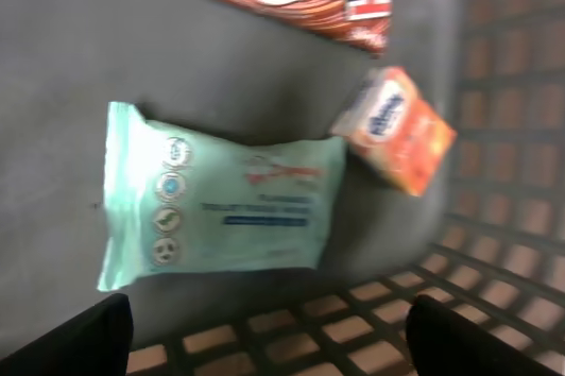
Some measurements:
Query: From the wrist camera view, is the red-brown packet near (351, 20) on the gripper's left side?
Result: No.
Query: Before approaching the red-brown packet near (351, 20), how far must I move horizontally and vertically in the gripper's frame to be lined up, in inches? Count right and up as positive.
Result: 1.9, 2.9
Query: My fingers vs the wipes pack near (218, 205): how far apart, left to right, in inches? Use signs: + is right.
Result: -1.0
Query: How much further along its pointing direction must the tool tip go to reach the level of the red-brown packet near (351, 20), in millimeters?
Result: 145
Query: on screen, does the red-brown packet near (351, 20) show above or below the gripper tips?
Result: Above.
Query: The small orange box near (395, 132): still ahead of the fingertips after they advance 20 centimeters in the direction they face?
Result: No.
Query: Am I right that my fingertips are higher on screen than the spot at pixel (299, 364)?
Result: Yes.
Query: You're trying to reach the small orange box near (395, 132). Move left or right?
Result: right
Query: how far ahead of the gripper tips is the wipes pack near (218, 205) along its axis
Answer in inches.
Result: 3.4
